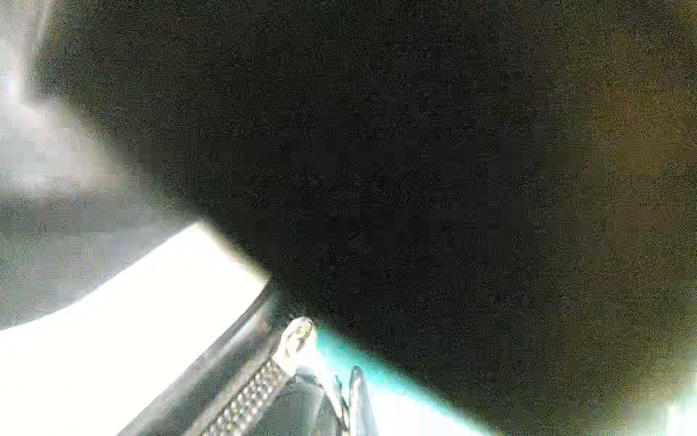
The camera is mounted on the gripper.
Query: For this image, is the spot at pixel <331, 389> less than 12 centimeters away from the camera?
Result: yep
Query: The spot at pixel <278, 332> is how far from the camera? Tell me briefly.
Result: The spot at pixel <278, 332> sits 9.5 centimeters from the camera.
Query: Measure the spot at pixel <393, 381> to the spot at pixel <278, 332>, straight line. Answer in a sentence.
Result: A straight line from the spot at pixel <393, 381> to the spot at pixel <278, 332> would be 5.1 centimeters long.
Query: If I'm looking through this camera, how far away is the spot at pixel <393, 381>? Answer in a sentence.
Result: The z-distance from the camera to the spot at pixel <393, 381> is 10.2 centimeters.
Query: How far does the camera sit from the spot at pixel <402, 414>? Answer in a sentence.
Result: Measured from the camera, the spot at pixel <402, 414> is 9.9 centimeters away.
